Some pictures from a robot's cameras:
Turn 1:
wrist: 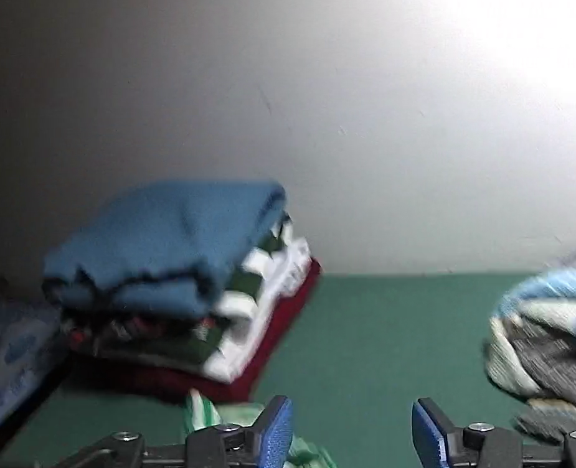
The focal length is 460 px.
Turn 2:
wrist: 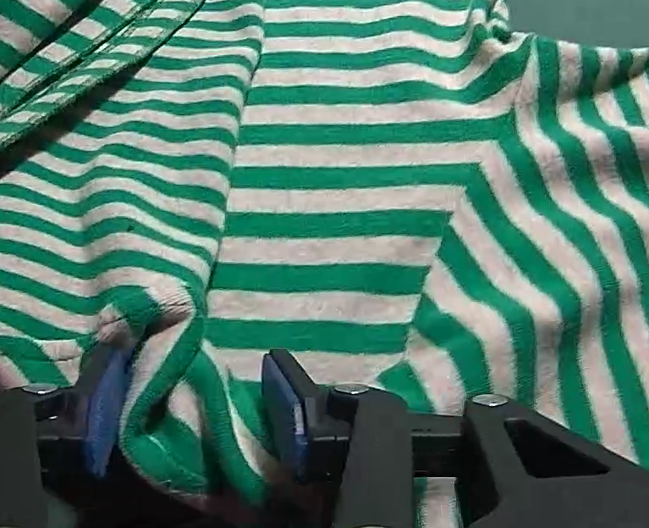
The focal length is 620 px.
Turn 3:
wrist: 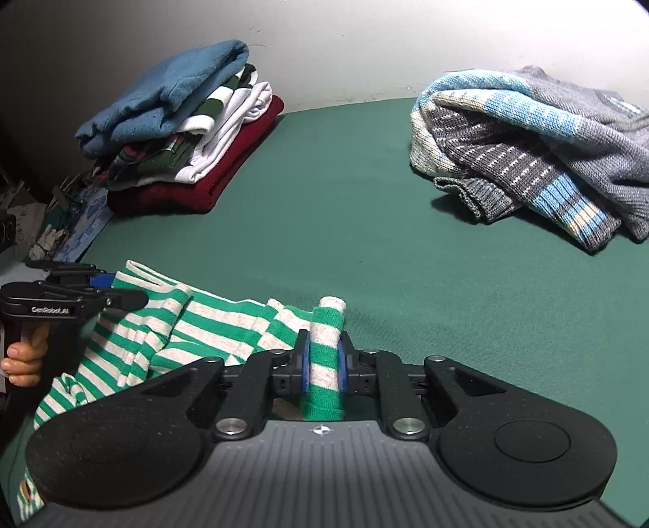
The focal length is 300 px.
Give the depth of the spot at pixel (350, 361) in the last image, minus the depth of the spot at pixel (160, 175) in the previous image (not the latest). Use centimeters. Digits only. -10.8
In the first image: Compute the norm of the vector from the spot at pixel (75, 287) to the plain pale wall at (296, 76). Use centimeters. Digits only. 31.6
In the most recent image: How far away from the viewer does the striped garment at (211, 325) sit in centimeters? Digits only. 20.5
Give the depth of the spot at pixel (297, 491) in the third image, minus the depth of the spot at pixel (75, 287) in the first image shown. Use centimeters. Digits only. -39.3
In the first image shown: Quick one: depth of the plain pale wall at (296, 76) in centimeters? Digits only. 48.6
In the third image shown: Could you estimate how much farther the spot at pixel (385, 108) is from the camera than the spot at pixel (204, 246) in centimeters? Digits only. 5.7
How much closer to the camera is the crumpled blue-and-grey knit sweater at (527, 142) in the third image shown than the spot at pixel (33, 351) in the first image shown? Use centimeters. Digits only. 52.1
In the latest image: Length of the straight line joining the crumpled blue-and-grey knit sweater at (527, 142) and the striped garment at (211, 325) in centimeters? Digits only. 26.5
